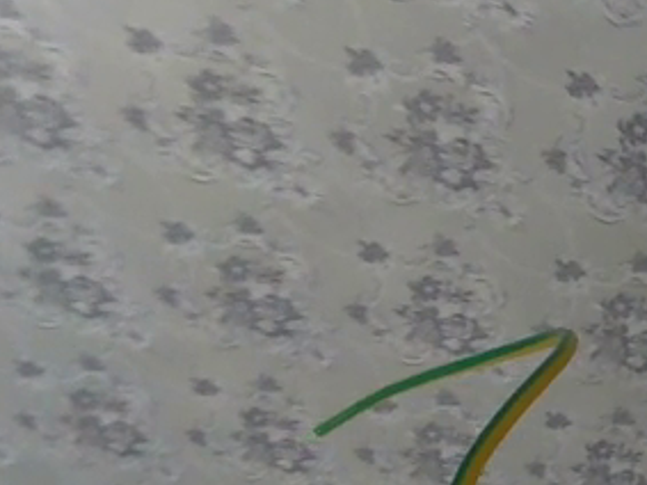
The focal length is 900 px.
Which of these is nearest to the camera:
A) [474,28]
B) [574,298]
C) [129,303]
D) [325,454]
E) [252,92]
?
[474,28]

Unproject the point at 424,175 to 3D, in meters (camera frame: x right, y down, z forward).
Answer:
(0.043, -0.028, 0.373)

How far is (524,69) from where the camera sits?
13.56 inches

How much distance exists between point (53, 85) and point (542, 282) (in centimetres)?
22.3

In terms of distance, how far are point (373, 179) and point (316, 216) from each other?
1.23 inches

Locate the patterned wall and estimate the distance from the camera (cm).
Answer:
[378,33], 34.6 cm

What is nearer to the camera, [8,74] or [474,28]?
[474,28]

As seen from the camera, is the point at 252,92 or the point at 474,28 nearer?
the point at 474,28

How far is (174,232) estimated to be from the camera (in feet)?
1.326

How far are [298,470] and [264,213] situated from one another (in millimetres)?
151

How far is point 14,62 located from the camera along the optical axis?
374 millimetres

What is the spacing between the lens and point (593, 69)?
340 millimetres

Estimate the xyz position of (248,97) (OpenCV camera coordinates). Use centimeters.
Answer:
(-2.9, -5.9, 36.7)

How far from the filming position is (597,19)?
0.330 m

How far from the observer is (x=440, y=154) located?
368 millimetres

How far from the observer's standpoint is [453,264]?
39.3cm

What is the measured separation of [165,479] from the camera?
1.583 ft

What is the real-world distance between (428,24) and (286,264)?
127 mm
